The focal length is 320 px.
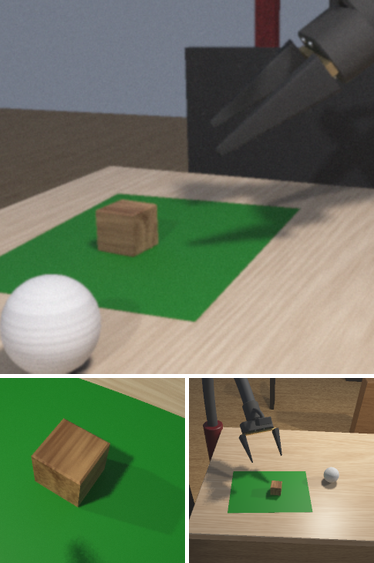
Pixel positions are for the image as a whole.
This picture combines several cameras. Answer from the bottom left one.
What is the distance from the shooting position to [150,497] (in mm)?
232

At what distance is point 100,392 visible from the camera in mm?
278

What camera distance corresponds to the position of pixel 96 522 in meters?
0.219

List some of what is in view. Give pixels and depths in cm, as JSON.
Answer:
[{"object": "block", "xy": [69, 462], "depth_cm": 19.8}]

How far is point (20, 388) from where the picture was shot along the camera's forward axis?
0.898ft

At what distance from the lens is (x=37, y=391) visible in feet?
0.895
